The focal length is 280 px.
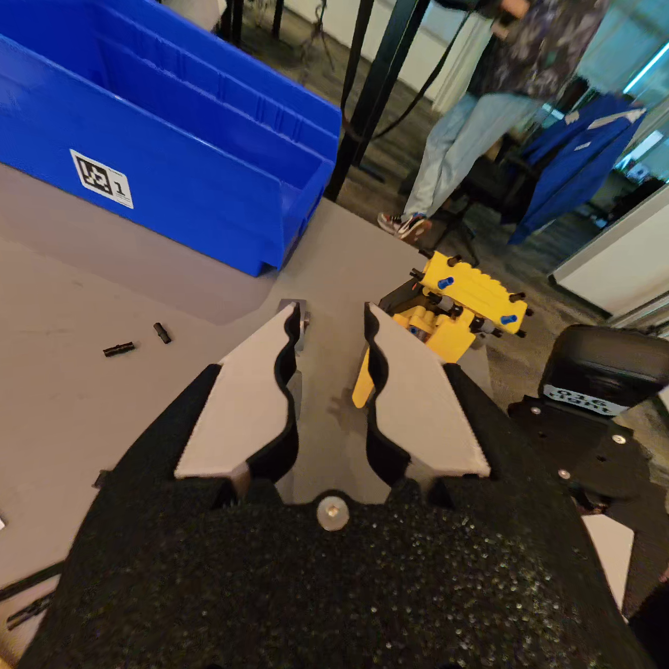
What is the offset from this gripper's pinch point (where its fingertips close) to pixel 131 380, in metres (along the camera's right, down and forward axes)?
(-0.129, 0.043, 0.025)

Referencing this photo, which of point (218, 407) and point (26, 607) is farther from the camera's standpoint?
point (26, 607)

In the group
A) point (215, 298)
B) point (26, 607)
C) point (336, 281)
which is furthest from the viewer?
point (336, 281)

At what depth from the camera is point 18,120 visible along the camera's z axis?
19.4 centimetres

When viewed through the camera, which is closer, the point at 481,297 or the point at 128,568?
the point at 128,568

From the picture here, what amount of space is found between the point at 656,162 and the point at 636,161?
0.661 ft

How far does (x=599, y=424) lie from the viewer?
18.4 cm

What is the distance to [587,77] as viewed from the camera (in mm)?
4646

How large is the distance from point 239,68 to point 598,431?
46.4 cm

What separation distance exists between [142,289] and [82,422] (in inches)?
4.04

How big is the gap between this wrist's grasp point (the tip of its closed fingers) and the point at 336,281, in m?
0.16

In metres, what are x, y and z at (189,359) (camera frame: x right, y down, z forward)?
(-0.103, 0.017, 0.199)

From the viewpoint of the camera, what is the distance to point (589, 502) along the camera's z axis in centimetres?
16.1

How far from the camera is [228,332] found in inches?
8.78

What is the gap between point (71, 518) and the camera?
0.14m

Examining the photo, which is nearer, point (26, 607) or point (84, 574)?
point (84, 574)

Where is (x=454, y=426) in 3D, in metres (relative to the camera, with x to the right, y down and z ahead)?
(0.031, 0.024, 0.073)

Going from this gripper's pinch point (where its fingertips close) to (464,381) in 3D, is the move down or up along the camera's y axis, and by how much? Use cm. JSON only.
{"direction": "down", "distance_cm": 2.9}

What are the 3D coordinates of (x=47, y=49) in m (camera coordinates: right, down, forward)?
(-0.273, -0.270, 0.266)

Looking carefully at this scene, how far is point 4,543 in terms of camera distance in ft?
0.40

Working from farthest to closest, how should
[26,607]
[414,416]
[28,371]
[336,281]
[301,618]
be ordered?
[336,281] > [28,371] > [26,607] > [414,416] > [301,618]

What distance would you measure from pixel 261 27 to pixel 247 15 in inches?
9.09

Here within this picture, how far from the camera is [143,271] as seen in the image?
22.4 centimetres

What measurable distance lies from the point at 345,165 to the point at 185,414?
1.62 meters

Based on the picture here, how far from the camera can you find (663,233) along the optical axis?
2.03 metres

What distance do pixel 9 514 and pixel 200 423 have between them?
5.47 inches

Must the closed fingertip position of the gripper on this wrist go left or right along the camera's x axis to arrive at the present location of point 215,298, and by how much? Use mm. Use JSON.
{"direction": "left", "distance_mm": 100}
